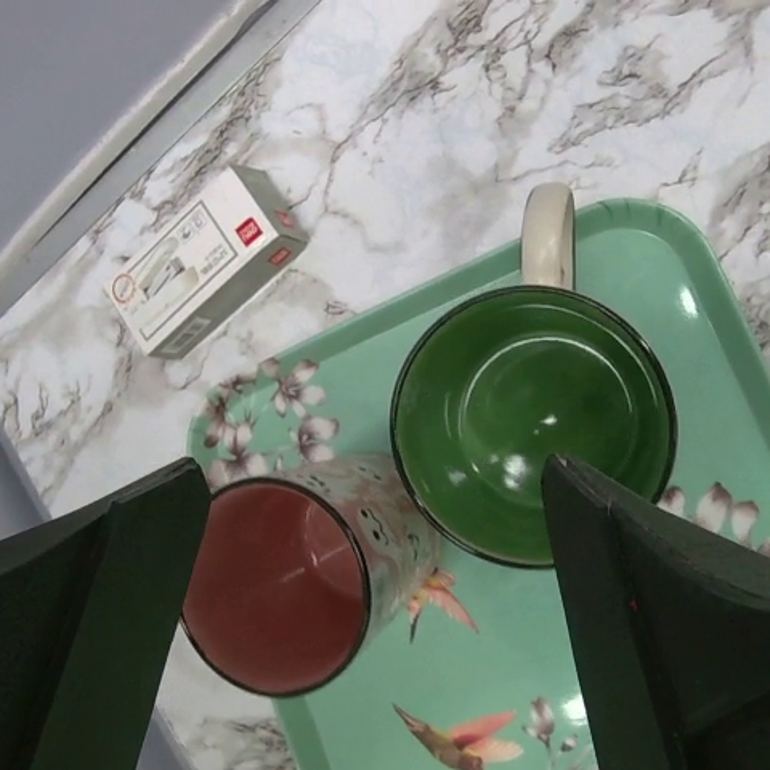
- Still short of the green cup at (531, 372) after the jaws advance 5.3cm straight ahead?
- yes
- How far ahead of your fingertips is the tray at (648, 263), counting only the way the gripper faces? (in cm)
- 17.0cm in the pointing direction.
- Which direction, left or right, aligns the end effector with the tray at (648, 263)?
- Right.
